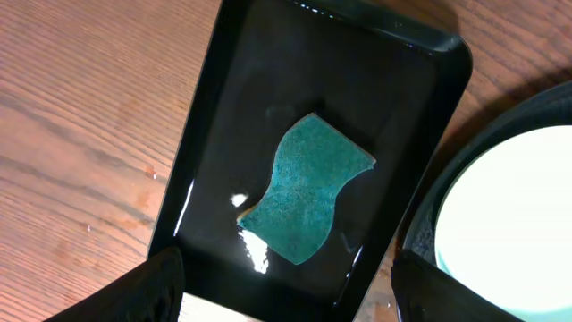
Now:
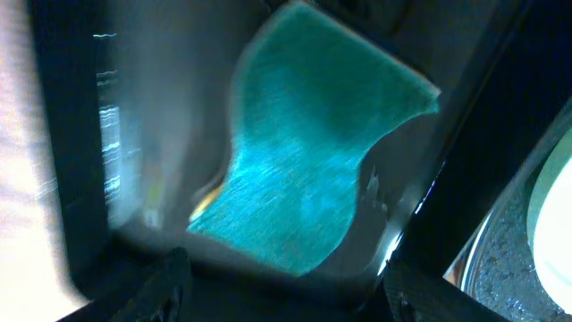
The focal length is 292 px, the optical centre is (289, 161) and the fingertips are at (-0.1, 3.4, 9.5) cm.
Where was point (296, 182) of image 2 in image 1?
[301, 201]
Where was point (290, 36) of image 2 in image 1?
[308, 128]
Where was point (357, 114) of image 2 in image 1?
[336, 167]
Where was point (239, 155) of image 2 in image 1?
[274, 183]
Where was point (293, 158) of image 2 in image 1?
[301, 187]
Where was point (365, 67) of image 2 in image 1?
[340, 146]
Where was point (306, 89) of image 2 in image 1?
[312, 152]
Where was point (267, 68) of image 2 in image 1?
[295, 140]
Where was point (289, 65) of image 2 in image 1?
[305, 141]
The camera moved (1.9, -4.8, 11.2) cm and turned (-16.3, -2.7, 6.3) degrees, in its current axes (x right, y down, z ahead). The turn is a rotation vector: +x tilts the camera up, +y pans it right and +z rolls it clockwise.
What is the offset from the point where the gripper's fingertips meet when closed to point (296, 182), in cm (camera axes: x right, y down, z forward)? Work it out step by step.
In image 1: (301, 201)
Lens distortion: small
Corrected for the turn = (301, 201) rotated by (16.3, 2.7, -6.3) degrees = (315, 115)
Parallax in y = 115 - 182 = -67 px
Pixels from centre = 115 - 161 = -46 px
Depth = (focal length * move down - pixels from centre * move ahead) / parallax = (292 * (-4.8) - (-46) * 11.2) / (-67) = (-1401.6 - (-515.2)) / (-67) = -886.4 / (-67) = 13.2 cm
Right of the camera = (x - centre x) * depth / focal length = (296 - 289) * 13.2 / 292 = 0.3 cm
Down from the camera = (y - centre y) * depth / focal length = (182 - 161) * 13.2 / 292 = 0.9 cm
From the fingertips = (right, down, depth) - fingertips = (0.3, 0.9, 13.2) - (-0.1, 3.4, 9.5) = (0.4, -2.5, 3.7) cm
Is that point where the fingertips would close? no
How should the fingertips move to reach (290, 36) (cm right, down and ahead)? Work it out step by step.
In image 1: (308, 128)
Lens distortion: small
Corrected for the turn = (308, 128) rotated by (16.3, 2.7, -6.3) degrees = (315, 35)
Parallax in x = 315 - 290 = 25 px
Pixels from centre = 315 - 289 = 26 px
Depth = (focal length * move right - pixels from centre * move ahead) / parallax = (292 * 1.9 - 26 * 11.2) / 25 = (554.8 - 291.2) / 25 = 263.6 / 25 = 10.5 cm
Right of the camera = (x - centre x) * depth / focal length = (290 - 289) * 10.5 / 292 = 0.0 cm
Down from the camera = (y - centre y) * depth / focal length = (36 - 161) * 10.5 / 292 = -4.5 cm
From the fingertips = (right, down, depth) - fingertips = (0.0, -4.5, 10.5) - (-0.1, 3.4, 9.5) = (0.1, -7.9, 1.0) cm
Is that point where the fingertips would close? no
